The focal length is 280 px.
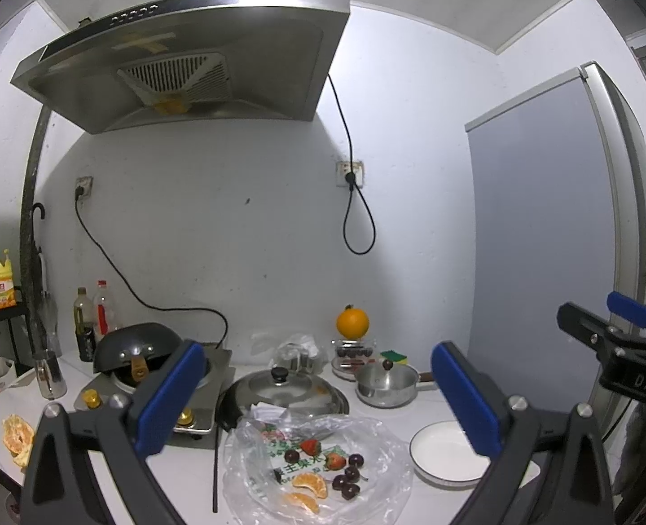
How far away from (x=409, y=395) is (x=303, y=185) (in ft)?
2.271

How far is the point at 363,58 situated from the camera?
89.3 cm

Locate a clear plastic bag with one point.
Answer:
(376,506)

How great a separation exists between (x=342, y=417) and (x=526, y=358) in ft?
1.613

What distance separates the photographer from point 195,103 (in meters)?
0.750

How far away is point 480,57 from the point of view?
101.1cm

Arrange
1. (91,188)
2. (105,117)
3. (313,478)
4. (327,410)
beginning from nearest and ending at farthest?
(313,478), (327,410), (105,117), (91,188)

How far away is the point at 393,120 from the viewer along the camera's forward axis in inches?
36.22

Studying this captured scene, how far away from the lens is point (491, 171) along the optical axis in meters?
0.665

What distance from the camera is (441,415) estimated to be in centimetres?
53.8

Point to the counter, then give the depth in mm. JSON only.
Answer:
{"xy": [174, 484], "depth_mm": 294}

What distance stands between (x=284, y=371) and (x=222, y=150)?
2.311 ft

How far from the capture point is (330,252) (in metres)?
0.891

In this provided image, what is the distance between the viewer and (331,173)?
885mm

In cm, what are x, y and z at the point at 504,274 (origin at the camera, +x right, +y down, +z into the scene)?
(50.0, 3.1, 64.3)

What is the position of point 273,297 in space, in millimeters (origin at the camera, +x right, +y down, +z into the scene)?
(-157, 113, 864)

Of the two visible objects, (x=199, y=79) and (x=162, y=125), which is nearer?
(x=199, y=79)

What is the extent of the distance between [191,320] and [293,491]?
25.36 inches

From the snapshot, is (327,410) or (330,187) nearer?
(327,410)
